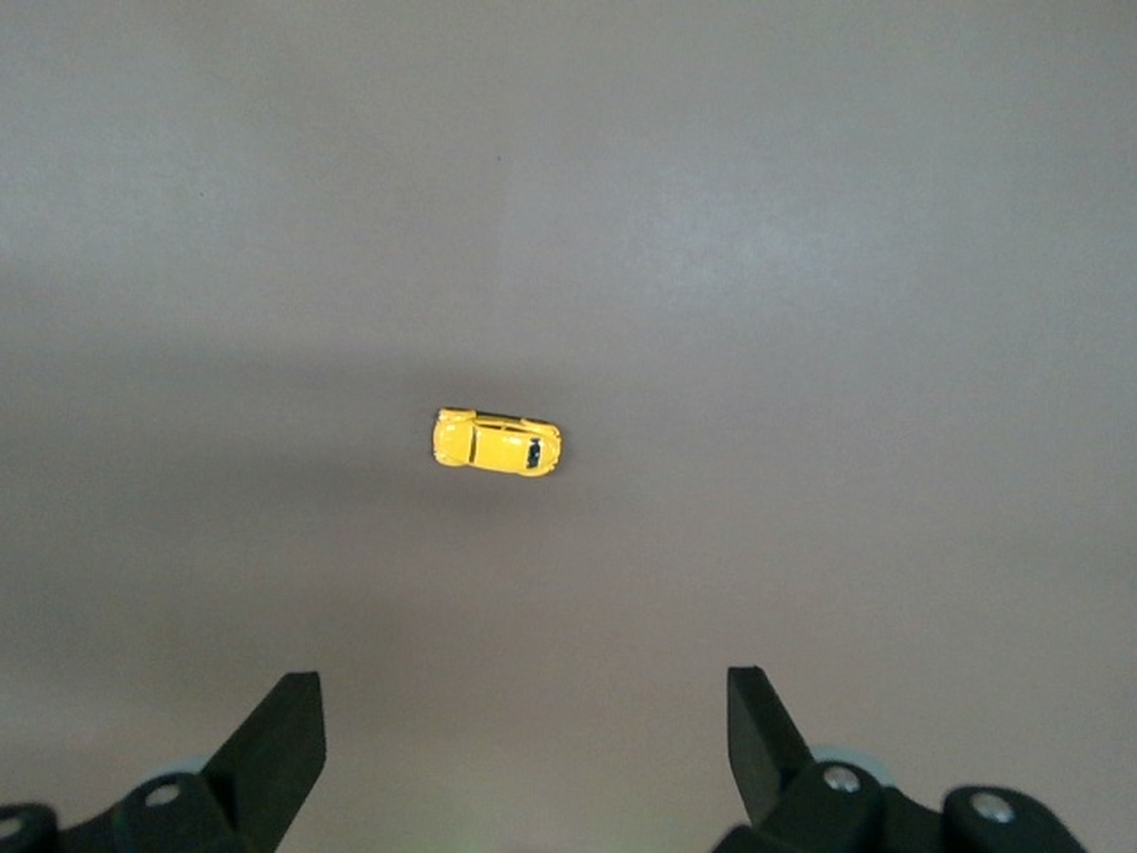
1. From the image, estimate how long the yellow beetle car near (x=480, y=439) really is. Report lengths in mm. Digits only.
103
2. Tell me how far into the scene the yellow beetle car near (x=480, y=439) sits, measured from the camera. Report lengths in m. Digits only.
0.55
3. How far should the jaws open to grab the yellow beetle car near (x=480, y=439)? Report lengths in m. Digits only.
0.04
